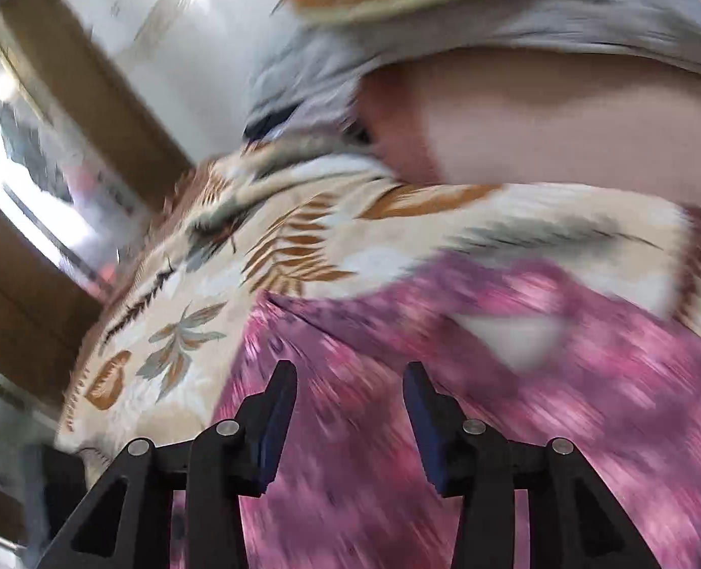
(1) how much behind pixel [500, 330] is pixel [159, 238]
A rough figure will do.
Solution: 37 cm
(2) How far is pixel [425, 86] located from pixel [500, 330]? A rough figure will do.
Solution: 25 cm
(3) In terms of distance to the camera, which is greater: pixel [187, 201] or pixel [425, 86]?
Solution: pixel [187, 201]
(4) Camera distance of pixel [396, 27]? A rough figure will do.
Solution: 18 cm
